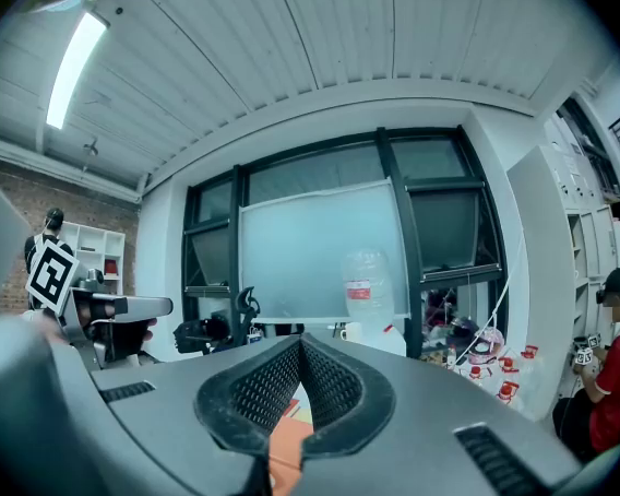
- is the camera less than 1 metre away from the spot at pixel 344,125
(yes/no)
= No
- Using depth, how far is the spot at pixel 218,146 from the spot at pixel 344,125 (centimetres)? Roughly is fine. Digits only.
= 136
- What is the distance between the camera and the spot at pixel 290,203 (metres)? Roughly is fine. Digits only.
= 1.64
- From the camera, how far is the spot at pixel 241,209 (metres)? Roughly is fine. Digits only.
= 1.77
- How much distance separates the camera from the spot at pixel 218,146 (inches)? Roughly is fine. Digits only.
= 61
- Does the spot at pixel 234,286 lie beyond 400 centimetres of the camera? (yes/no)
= No
